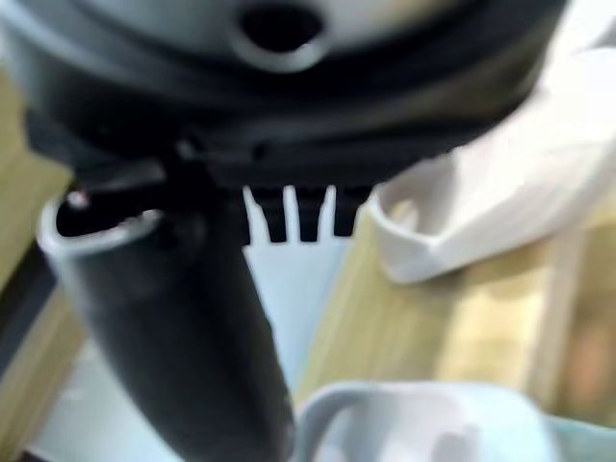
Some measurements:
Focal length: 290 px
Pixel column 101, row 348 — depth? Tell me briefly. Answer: Close to 7.3 centimetres.
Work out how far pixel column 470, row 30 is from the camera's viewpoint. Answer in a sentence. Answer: I'd estimate 4.4 centimetres.
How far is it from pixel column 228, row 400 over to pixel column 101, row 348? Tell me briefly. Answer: Around 3.7 centimetres.
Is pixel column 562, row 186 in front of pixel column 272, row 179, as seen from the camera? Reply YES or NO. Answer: NO
